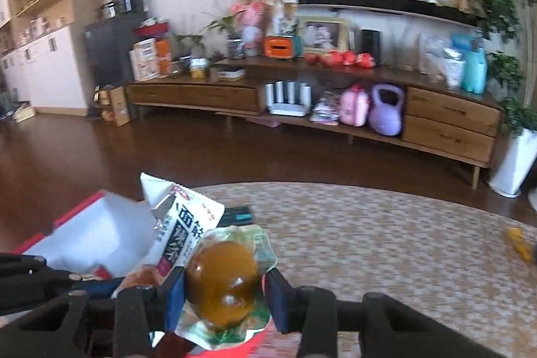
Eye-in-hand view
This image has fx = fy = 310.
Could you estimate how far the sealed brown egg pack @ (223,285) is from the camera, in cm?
12.5 cm

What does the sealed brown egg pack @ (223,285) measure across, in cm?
3.3 cm

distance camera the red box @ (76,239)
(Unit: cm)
40.9 cm

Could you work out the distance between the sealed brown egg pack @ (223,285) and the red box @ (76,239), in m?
0.357 m

